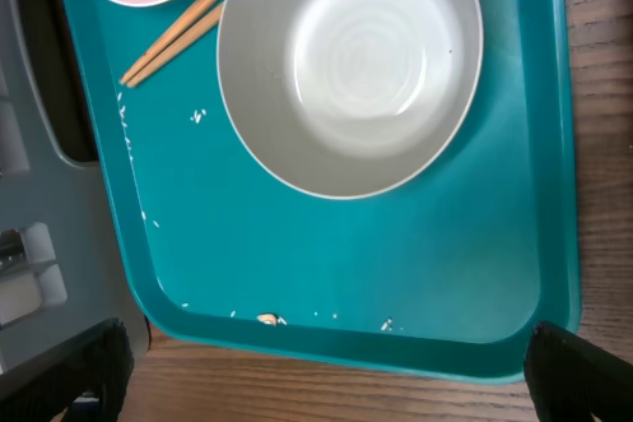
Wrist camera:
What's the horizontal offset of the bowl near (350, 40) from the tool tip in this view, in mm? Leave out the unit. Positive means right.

12

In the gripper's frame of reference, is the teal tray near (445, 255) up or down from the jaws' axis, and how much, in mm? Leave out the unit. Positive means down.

49

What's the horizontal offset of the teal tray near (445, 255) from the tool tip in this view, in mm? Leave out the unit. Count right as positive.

61

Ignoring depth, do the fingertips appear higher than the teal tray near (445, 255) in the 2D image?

no

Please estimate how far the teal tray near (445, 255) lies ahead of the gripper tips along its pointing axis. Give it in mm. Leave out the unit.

111

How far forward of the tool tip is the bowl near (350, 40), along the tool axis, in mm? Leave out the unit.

153

